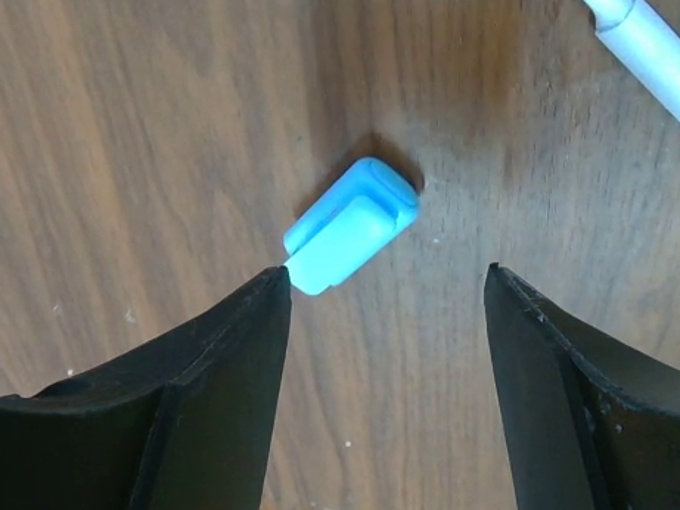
**Question:** To get my fingers lined up with the white pen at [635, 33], which way and how far do I move sideways?
**Answer:** 5.8 centimetres to the right.

**Question:** How far is the white pen in front of your fingers, counting only the direction they point?
**Answer:** Approximately 3.6 centimetres.

